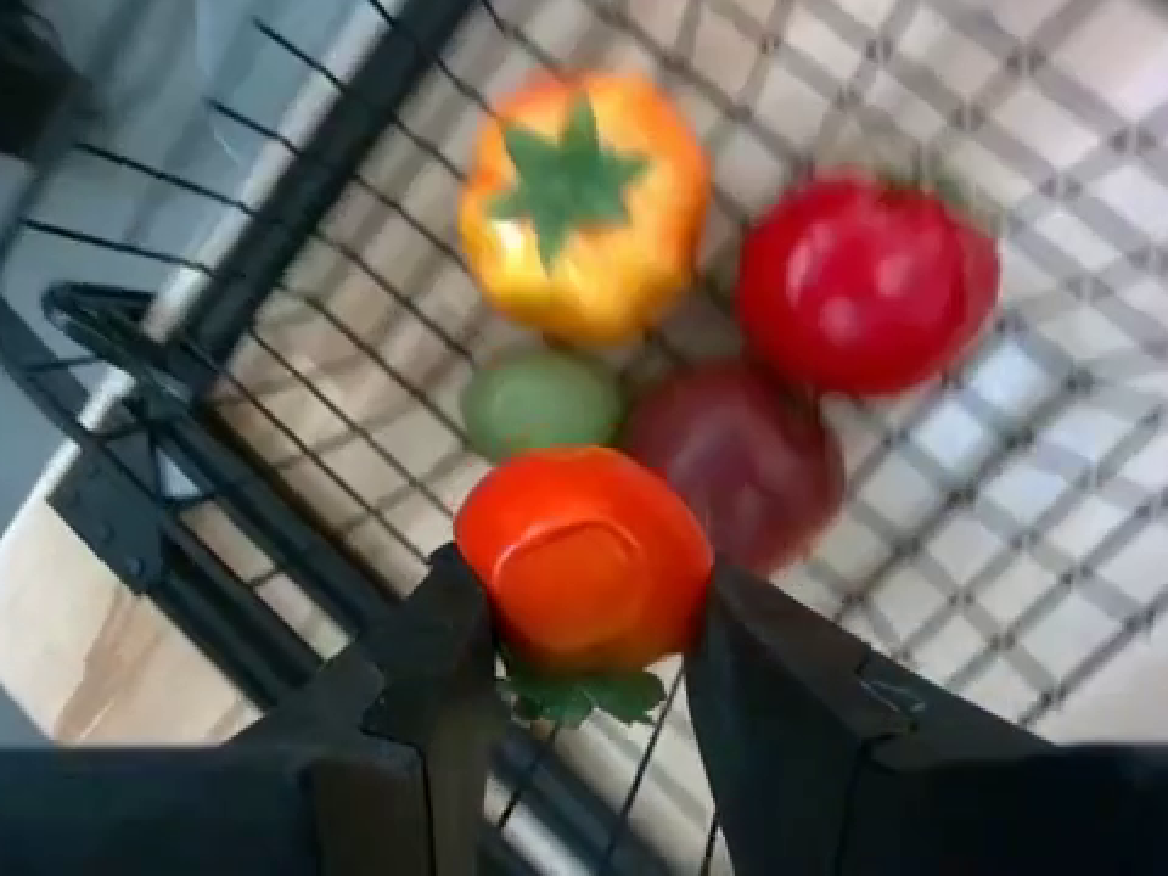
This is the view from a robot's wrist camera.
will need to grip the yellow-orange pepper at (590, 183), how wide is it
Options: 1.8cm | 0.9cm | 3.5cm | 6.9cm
6.9cm
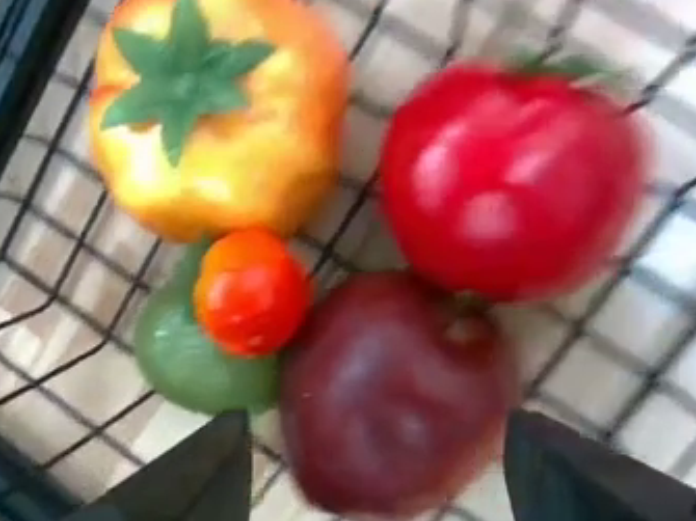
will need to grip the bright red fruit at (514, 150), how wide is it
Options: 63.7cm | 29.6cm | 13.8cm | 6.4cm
6.4cm
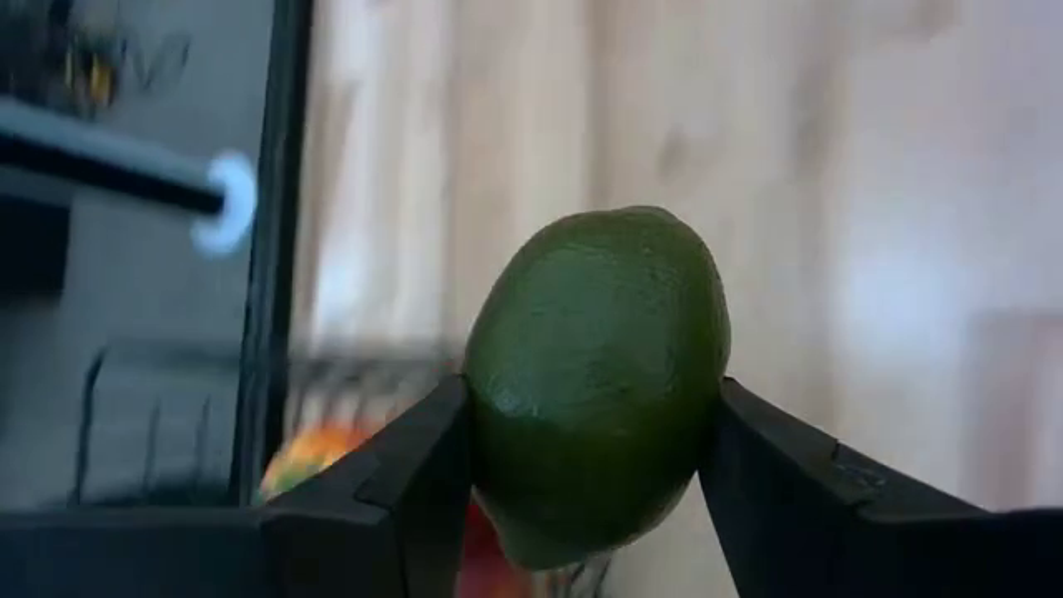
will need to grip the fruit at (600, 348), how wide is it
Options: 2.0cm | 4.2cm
4.2cm
